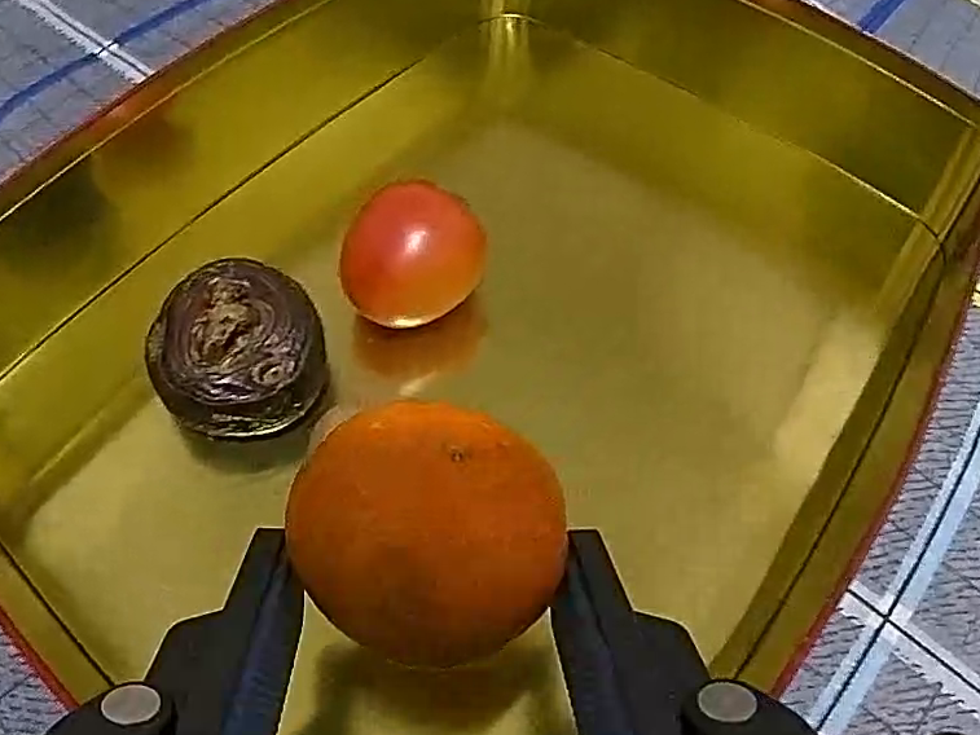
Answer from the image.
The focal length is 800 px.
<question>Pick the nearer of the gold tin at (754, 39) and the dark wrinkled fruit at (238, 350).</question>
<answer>The dark wrinkled fruit</answer>
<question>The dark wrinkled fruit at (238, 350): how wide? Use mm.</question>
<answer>Approx. 40 millimetres</answer>
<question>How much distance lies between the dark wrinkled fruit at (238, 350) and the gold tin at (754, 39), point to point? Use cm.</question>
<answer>Approx. 17.1 centimetres</answer>
